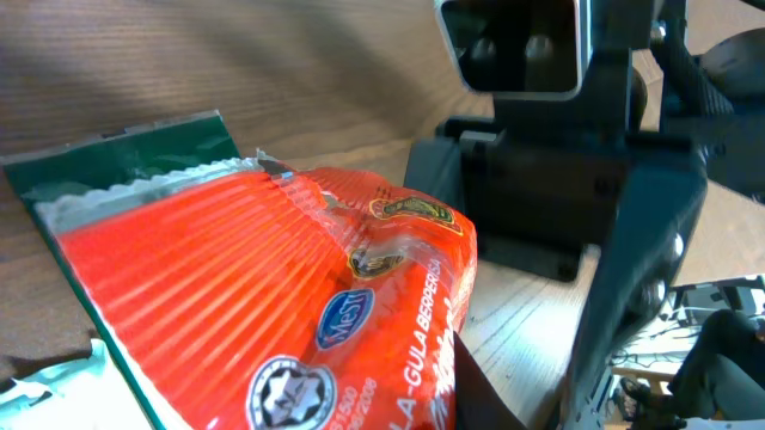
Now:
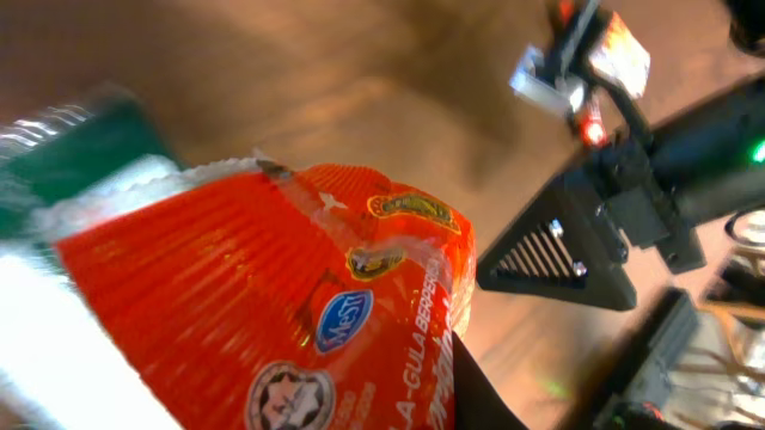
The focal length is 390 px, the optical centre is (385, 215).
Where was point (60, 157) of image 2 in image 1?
[168, 148]
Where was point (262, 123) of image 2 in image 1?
[299, 159]
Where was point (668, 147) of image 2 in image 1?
moved
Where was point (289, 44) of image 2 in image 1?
[319, 116]
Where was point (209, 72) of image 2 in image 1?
[269, 120]
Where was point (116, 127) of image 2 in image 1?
[207, 139]
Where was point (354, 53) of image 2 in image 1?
[358, 130]
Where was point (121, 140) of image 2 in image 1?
[208, 147]
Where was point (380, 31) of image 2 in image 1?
[374, 122]
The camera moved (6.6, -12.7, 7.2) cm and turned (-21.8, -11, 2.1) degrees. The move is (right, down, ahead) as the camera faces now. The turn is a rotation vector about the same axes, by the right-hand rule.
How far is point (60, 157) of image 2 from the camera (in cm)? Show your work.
Match in image 1: (168, 148)
Lens distortion: small
Without the rotation = (168, 148) rotated by (21.8, 11, -2.1) degrees = (230, -2)
Shift in x = 230 - 60 = 170 px
Pixels from centre = 230 - 385 = -155 px
Depth = (focal length * move right - pixels from centre * move ahead) / shift = (390 * 6.6 - (-155) * 7.2) / 170 = (2574 - (-1116)) / 170 = 3690 / 170 = 21.7 cm
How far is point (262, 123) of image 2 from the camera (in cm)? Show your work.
Match in image 1: (299, 159)
Lens distortion: small
Without the rotation = (299, 159) rotated by (21.8, 11, -2.1) degrees = (365, -4)
Shift in y = -4 - 123 = -127 px
Pixels from centre = -4 - 215 = -219 px
Depth = (focal length * move down - pixels from centre * move ahead) / shift = (390 * (-12.7) - (-219) * 7.2) / (-127) = (-4953 - (-1576.8)) / (-127) = -3376.2 / (-127) = 26.6 cm
